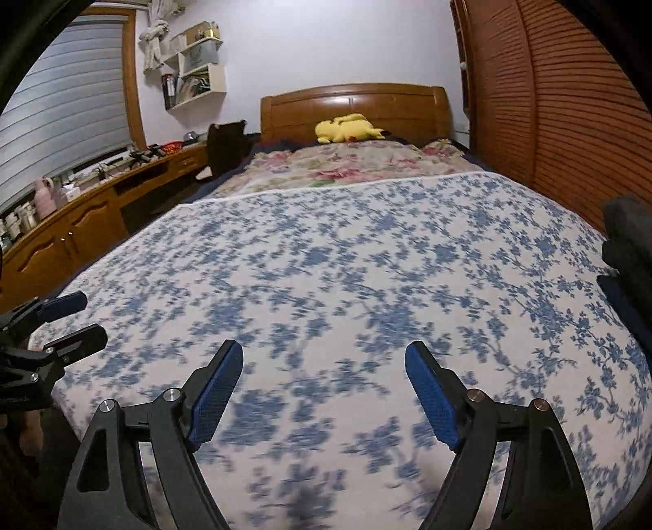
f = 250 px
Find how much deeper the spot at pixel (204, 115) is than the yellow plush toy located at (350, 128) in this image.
roughly 0.31 m
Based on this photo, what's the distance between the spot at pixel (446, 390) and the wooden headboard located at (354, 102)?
roughly 1.86 m
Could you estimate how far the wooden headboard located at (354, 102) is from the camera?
roughly 1.46 m
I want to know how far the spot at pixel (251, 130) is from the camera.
roughly 1.77 m
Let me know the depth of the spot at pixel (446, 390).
roughly 0.08 m
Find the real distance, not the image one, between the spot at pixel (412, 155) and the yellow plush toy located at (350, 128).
roughly 0.48 m
